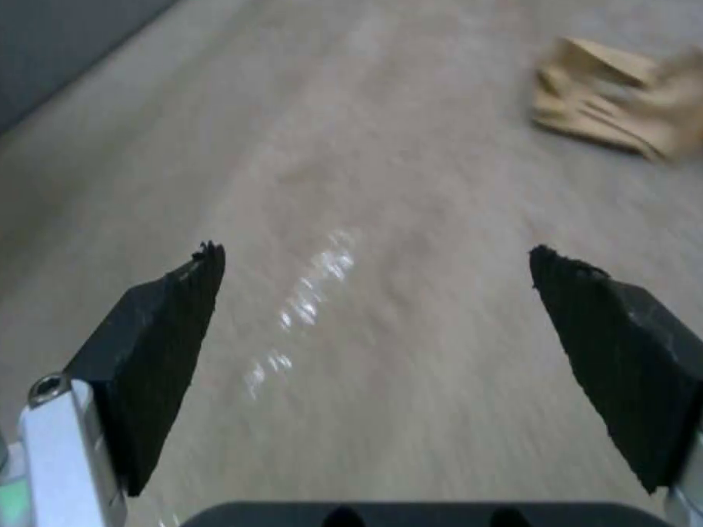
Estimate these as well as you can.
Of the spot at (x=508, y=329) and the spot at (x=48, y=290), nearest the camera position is the spot at (x=508, y=329).
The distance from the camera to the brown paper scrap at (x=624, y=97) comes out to 0.361 metres.
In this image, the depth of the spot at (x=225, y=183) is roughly 0.420 metres.
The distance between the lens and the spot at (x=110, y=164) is 0.453 metres.
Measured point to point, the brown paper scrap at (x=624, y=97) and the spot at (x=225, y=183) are 0.415 metres apart.
